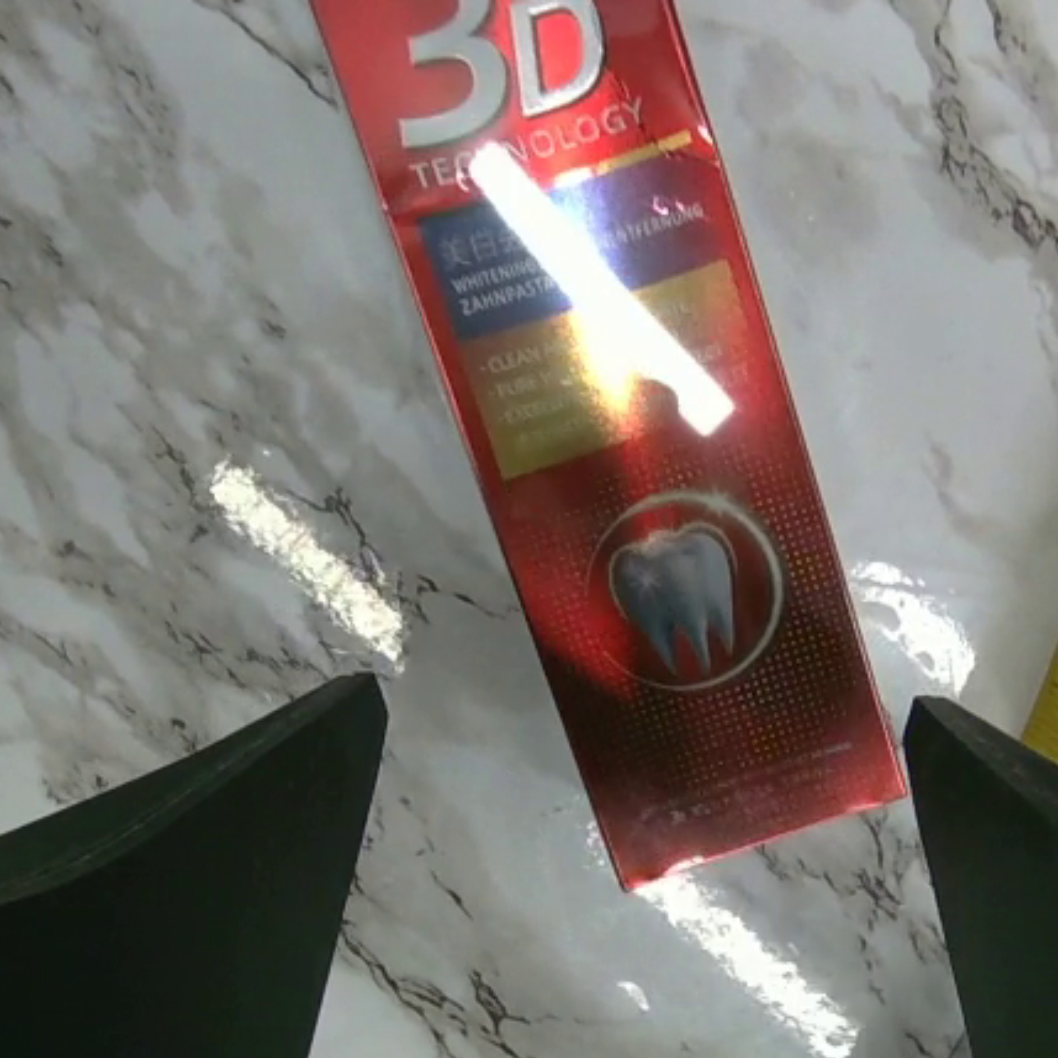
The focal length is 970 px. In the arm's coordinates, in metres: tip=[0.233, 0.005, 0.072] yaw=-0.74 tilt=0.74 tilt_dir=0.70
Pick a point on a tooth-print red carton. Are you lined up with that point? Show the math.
Tooth-print red carton: pixel (538, 149)
Spot straight below the gripper: (626, 699)
Error right in the image ≈ -0.013 m
Error up in the image ≈ 0.090 m
Image right, in the arm's axes = (cos(yaw), sin(yaw)) = (cos(-0.74), sin(-0.74)) = (0.738, -0.674)
Image up, in the arm's axes = (-sin(yaw), cos(yaw)) = (0.674, 0.738)
Move = error right × image right + error up × image up = -0.013 × (0.738, -0.674) + 0.090 × (0.674, 0.738) = (0.051, 0.075) m
New position = tip + move = (0.233, 0.005) + (0.051, 0.075) = (0.284, 0.080) m
Length of the move = √(0.051² + 0.075²) = 0.091 m
Lined up (within 0.02 m)? 0.091 ≥ 0.02, so no
